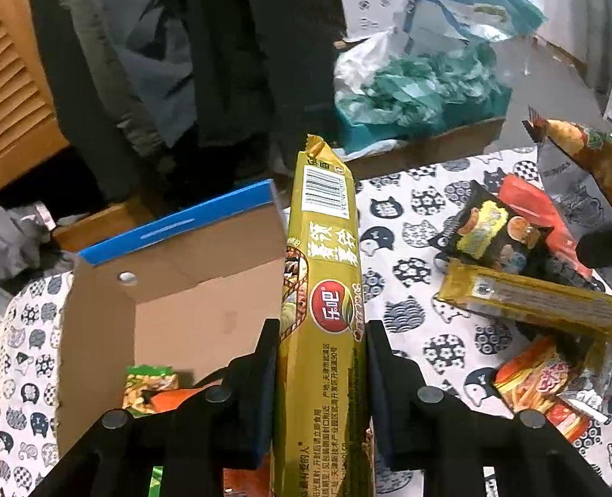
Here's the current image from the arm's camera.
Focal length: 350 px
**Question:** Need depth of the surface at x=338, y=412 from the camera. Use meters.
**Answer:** 0.090 meters

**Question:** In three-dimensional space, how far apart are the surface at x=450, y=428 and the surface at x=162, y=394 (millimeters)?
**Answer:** 241 millimeters

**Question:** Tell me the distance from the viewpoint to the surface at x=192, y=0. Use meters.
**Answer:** 0.425 meters

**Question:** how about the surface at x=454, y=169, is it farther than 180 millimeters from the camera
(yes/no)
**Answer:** yes

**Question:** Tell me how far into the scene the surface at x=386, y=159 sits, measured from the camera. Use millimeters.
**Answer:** 550 millimeters

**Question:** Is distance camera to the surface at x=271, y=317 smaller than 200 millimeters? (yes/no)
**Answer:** no

